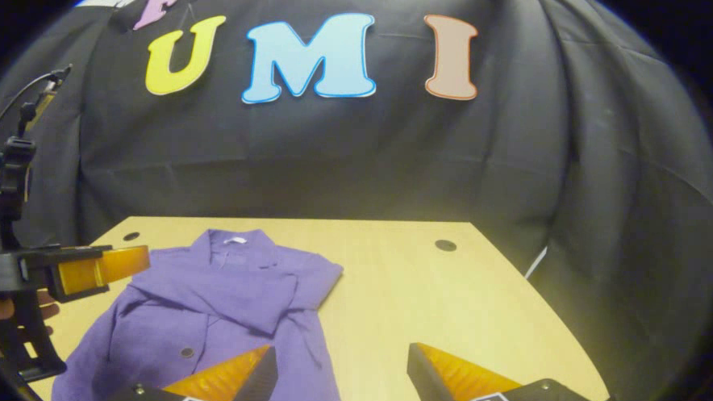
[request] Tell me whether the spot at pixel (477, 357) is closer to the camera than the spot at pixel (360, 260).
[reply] Yep
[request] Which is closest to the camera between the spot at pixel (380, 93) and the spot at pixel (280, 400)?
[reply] spot at pixel (280, 400)
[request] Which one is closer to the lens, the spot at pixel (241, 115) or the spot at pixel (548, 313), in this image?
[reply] spot at pixel (548, 313)
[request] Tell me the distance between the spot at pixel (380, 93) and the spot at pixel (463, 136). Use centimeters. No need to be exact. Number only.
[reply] 25
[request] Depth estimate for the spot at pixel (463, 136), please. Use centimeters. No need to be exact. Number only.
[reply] 64
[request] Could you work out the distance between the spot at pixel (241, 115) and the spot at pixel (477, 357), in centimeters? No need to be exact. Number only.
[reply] 78
